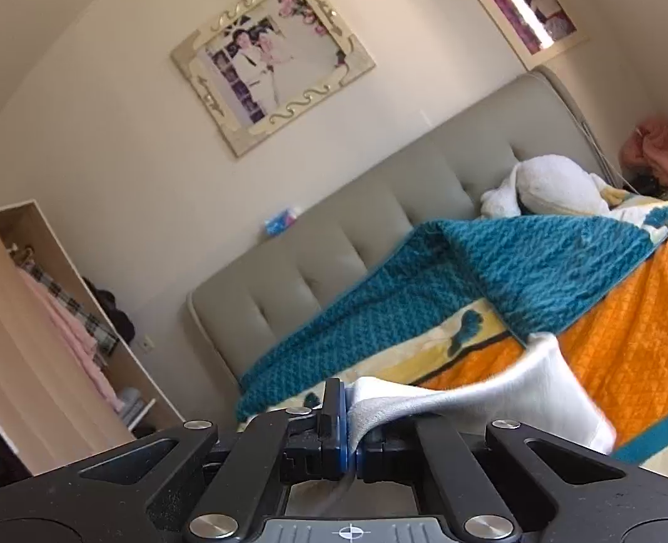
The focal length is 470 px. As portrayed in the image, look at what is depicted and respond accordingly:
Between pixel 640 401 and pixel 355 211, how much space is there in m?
1.35

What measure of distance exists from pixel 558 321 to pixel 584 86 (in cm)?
126.3

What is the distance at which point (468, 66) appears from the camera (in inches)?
70.44

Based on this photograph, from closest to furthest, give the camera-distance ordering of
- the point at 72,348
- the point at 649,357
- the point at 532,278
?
the point at 649,357 < the point at 532,278 < the point at 72,348

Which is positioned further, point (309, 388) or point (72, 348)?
point (72, 348)

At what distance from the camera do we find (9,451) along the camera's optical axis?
4.305ft

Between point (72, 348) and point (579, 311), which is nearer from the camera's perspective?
point (579, 311)

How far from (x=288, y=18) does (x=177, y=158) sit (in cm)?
82.1

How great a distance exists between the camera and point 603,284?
3.350ft

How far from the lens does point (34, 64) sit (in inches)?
80.02

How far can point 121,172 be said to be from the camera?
2134mm

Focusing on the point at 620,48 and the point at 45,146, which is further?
the point at 45,146

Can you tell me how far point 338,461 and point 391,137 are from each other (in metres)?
1.93

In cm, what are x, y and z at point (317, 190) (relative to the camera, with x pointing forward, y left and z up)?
(200.9, 7.3, 35.1)

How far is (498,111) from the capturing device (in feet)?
5.49

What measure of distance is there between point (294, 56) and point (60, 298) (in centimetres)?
154.7

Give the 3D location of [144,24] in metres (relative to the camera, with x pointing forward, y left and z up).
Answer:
(1.927, 0.938, 1.209)

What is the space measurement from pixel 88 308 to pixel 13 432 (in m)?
0.82

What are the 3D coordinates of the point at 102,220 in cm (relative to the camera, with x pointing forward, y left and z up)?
(221.3, 120.7, 27.0)

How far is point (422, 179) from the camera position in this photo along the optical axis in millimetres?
1746

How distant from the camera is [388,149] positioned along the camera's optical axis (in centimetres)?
192.3

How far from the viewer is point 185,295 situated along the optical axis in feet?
7.33

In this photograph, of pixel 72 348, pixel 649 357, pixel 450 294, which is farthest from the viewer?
pixel 72 348
